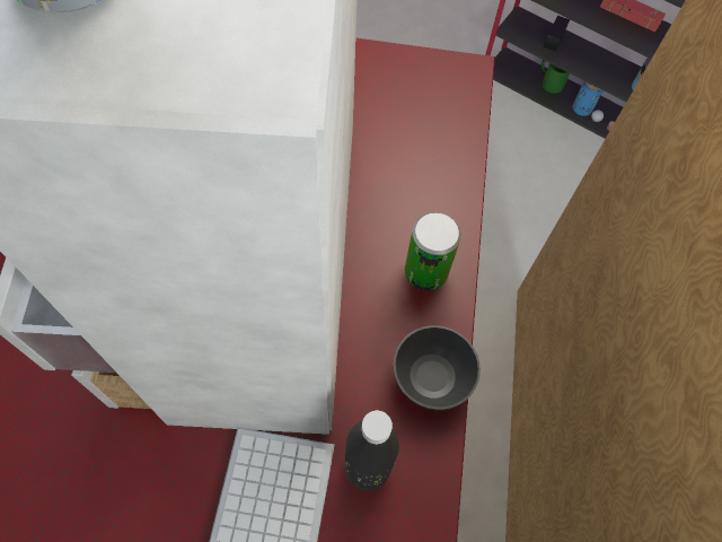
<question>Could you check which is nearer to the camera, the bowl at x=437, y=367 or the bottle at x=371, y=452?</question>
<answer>bottle</answer>
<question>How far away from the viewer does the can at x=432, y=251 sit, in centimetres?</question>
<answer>88.4</answer>
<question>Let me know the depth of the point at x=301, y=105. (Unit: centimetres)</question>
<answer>33.2</answer>
